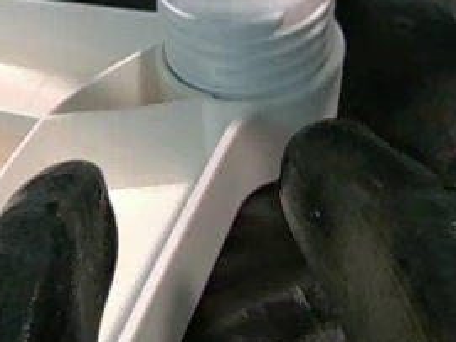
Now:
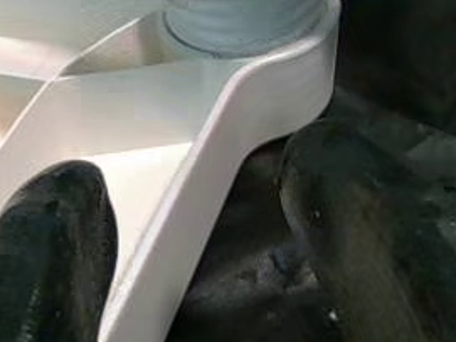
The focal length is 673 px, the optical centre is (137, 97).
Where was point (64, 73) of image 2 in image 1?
[60, 110]
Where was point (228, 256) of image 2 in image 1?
[223, 310]
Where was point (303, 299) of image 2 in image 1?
out of view
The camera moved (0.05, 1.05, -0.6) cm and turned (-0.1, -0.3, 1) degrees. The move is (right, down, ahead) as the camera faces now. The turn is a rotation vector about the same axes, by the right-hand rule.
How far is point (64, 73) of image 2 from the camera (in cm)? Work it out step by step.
Match in image 1: (60, 110)
Lens distortion: small
Corrected for the turn = (60, 110) rotated by (0.1, 0.3, -1) degrees = (64, 110)
Disparity in y = 110 - 73 = 37 px
Pixels from centre = 110 - 97 = 13 px
Depth = (focal length * move down - pixels from centre * move ahead) / disparity = (673 * 1.05 - 13 * (-0.6)) / 37 = (706.65 - (-7.8)) / 37 = 714.45 / 37 = 19.3 cm
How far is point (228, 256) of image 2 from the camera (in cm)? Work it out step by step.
Match in image 1: (223, 310)
Lens distortion: small
Corrected for the turn = (223, 310) rotated by (0.1, 0.3, -1) degrees = (230, 307)
Disparity in y = 307 - 256 = 51 px
Pixels from centre = 307 - 97 = 210 px
Depth = (focal length * move down - pixels from centre * move ahead) / disparity = (673 * 1.05 - 210 * (-0.6)) / 51 = (706.65 - (-126)) / 51 = 832.65 / 51 = 16.3 cm
